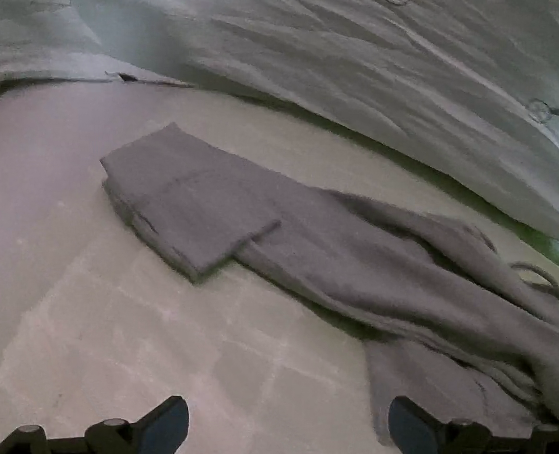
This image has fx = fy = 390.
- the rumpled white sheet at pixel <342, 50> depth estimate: 40.7 cm.
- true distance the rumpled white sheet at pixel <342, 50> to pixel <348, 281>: 27.3 cm.
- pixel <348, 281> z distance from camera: 27.5 cm.
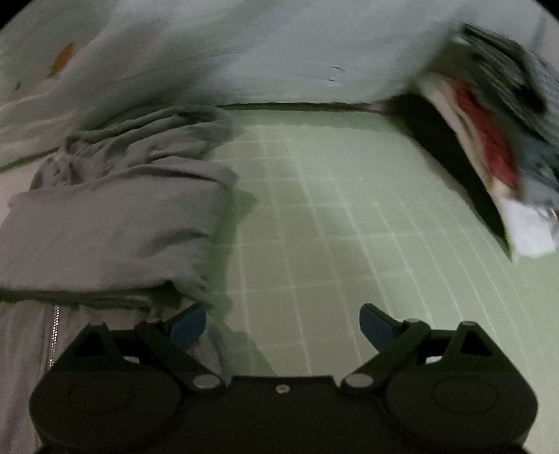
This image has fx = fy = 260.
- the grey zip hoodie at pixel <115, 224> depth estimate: 20.6 cm.
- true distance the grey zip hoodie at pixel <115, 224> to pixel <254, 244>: 13.5 cm.
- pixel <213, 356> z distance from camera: 15.6 cm.
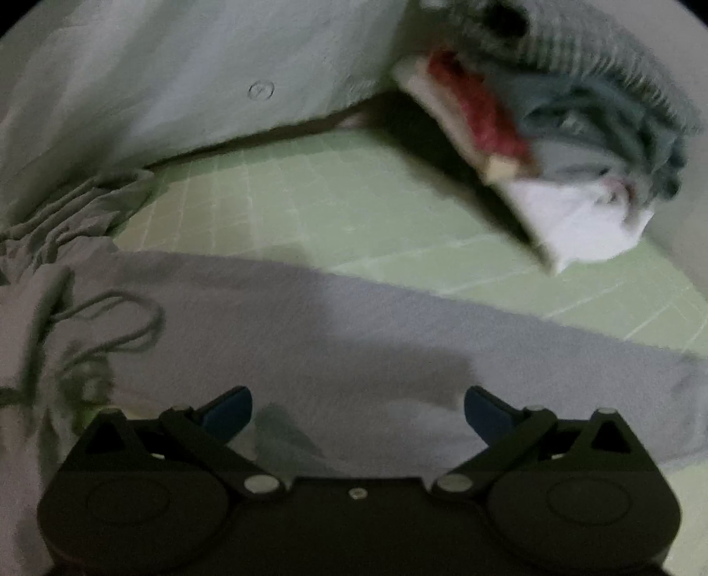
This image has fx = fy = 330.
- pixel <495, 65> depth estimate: 20.1 cm.
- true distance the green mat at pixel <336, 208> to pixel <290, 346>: 15.9 cm.
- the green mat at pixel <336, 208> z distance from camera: 29.5 cm.
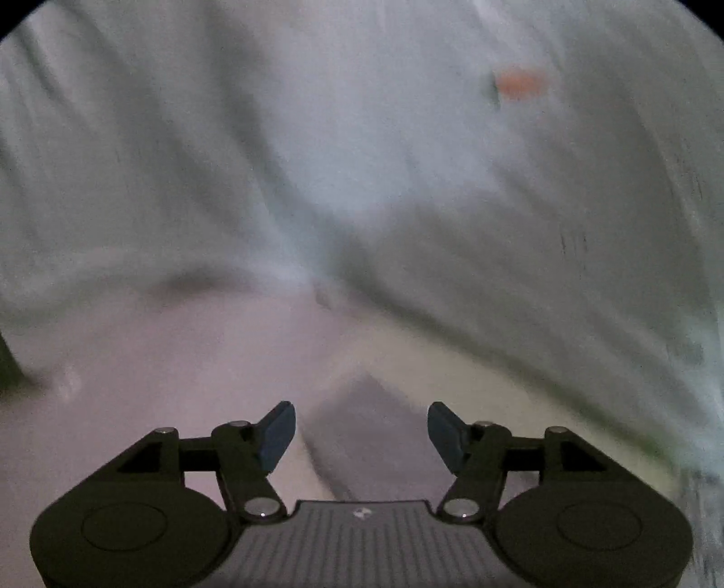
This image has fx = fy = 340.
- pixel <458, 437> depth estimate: 9.9 cm.
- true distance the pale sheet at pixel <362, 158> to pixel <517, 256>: 21.0 cm.
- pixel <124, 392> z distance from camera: 26.1 cm.
